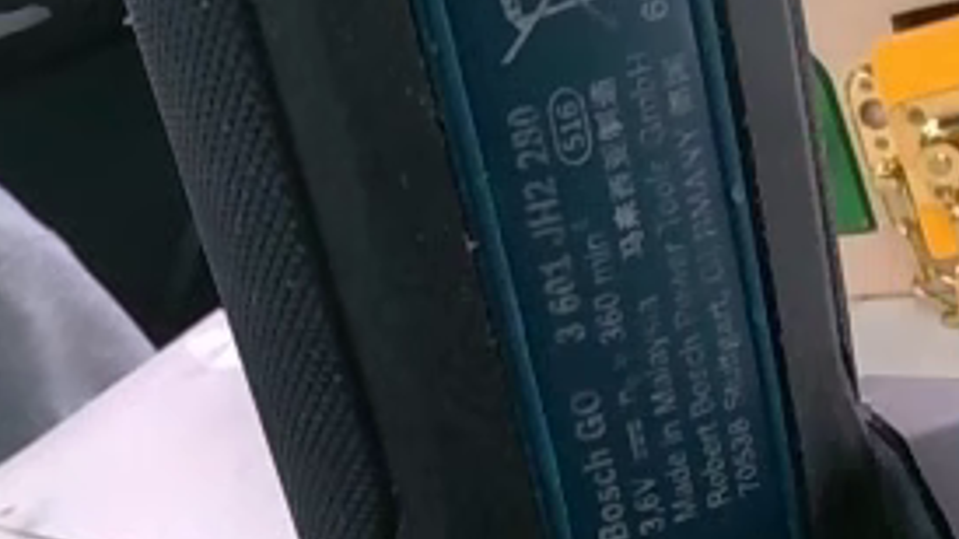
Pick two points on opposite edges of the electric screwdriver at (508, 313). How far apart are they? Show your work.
Real span: about 3.0 cm
Edges: (250, 376), (832, 236)
Span in the image = sqrt((832 - 250)^2 + (376 - 236)^2) = 599 px
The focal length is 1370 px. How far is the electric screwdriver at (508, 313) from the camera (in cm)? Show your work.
Depth = focal length * real span / span in the image = 1370 * 3.0 / 599 = 6.9 cm
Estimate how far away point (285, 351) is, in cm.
6.6
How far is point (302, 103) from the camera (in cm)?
6.0
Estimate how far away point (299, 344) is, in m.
0.066
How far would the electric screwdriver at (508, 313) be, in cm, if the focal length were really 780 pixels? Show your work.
Depth = focal length * real span / span in the image = 780 * 3.0 / 599 = 3.9 cm
